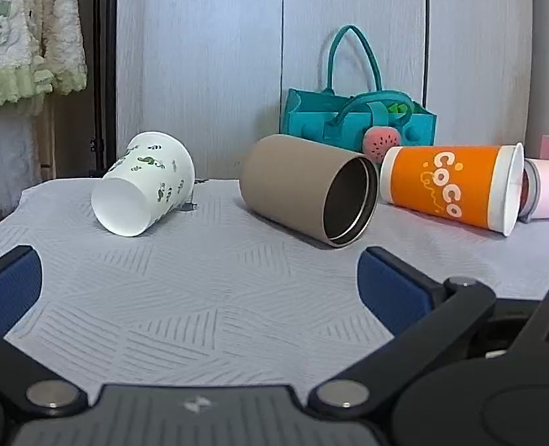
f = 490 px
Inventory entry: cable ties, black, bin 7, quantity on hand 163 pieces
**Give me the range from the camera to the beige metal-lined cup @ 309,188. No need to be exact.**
Roughly 15 inches

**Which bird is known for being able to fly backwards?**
The hummingbird

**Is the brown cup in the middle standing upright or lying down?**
It is lying on its side.

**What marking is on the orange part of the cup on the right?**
White rounded lettering or shapes

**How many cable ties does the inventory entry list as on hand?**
The entry lists 163 pieces on hand.

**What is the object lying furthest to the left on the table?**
It is a white cup with small green markings, lying on its side.

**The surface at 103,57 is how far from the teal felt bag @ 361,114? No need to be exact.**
Roughly 24 inches

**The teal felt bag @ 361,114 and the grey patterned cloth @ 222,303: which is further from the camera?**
The teal felt bag

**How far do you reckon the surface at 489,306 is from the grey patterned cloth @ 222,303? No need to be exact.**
Roughly 9 inches

